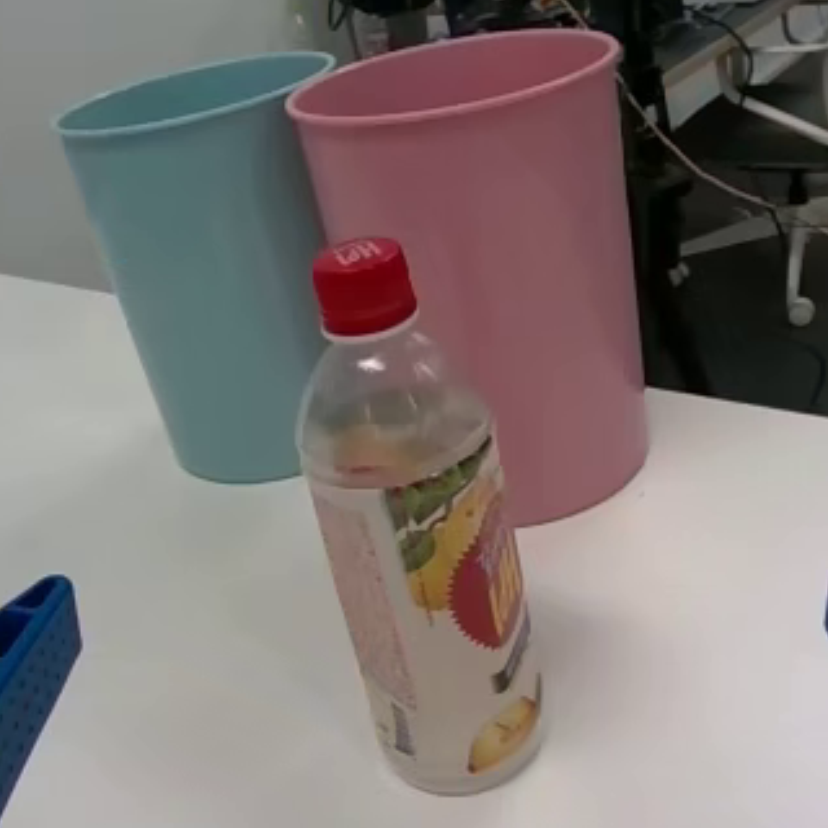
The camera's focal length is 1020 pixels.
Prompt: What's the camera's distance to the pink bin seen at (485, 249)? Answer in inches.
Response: It's 18 inches away.

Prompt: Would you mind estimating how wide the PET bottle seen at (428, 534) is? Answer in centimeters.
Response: Something like 6 centimeters.

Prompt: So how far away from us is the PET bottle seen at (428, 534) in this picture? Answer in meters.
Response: Somewhere near 0.33 meters.

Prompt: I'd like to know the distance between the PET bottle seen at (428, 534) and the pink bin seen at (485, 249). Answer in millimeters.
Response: roughly 156 millimeters

